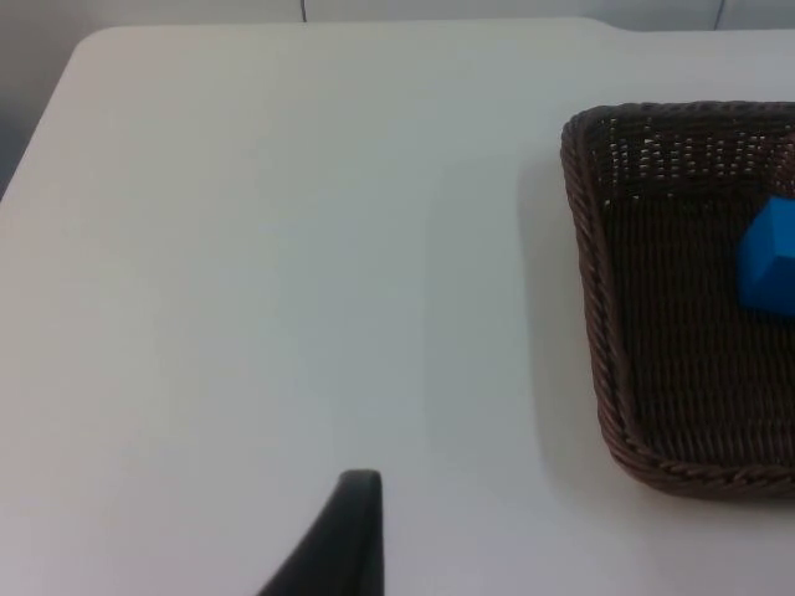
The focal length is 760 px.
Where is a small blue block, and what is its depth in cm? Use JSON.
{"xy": [765, 260], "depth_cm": 45.6}
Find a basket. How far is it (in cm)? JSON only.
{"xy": [668, 180], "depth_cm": 55.2}
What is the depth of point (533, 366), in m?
0.477
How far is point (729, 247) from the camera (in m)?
0.525
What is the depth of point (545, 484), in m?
0.426
